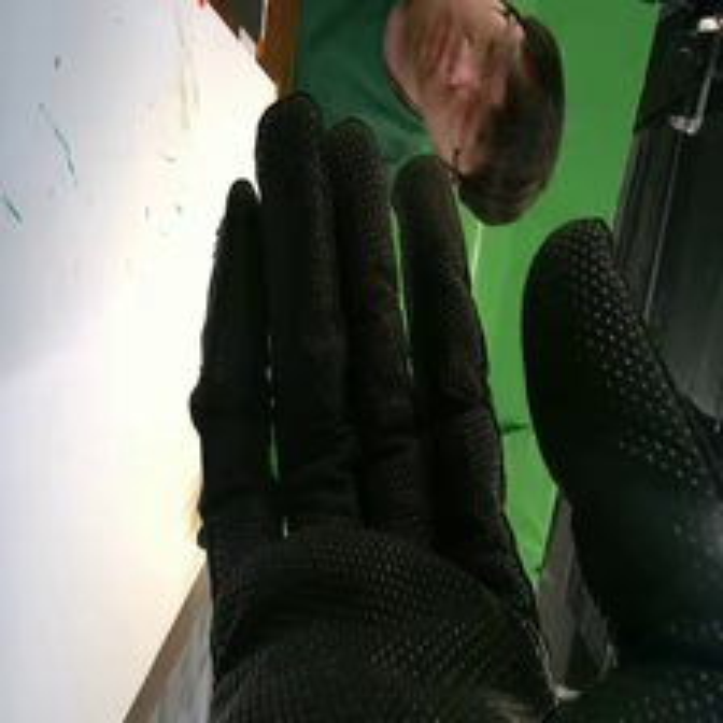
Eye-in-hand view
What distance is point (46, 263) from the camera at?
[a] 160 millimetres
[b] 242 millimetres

a

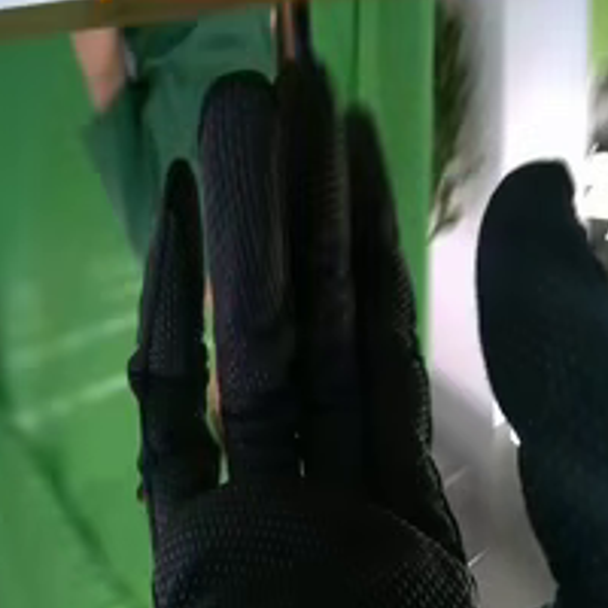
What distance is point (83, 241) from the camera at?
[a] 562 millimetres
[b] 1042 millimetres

b

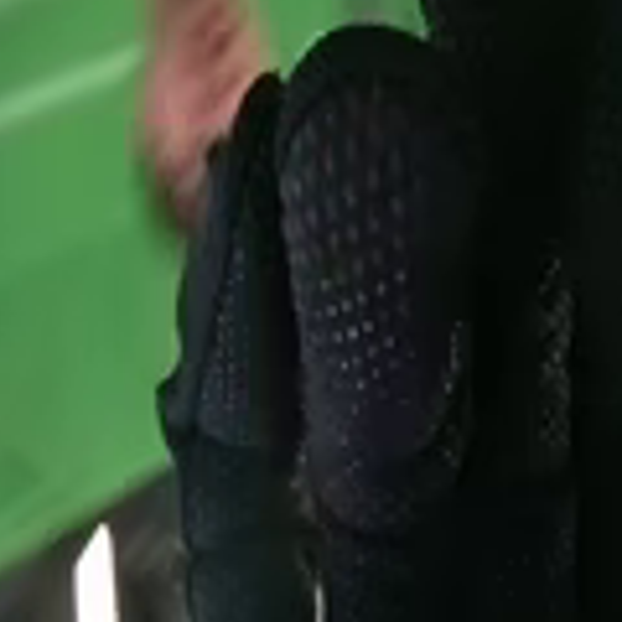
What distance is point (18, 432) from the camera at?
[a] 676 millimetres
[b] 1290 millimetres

b

